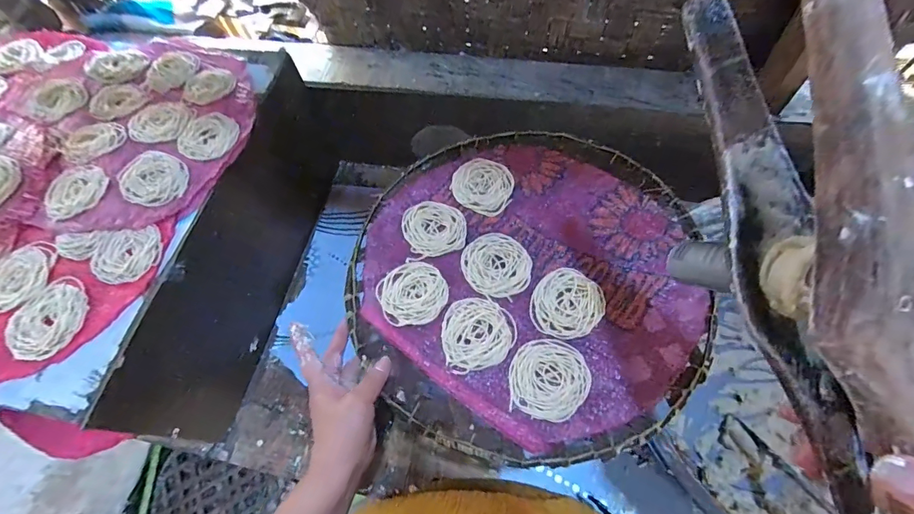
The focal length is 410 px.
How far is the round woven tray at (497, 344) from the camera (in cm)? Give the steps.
Opposite edges: (344, 303), (715, 303)
Real span ≈ 40.4 cm
Apparent span = 715 − 344 = 371 px
Depth = focal length × real span / apparent span = 410 × 40.4 / 371 = 44.6 cm
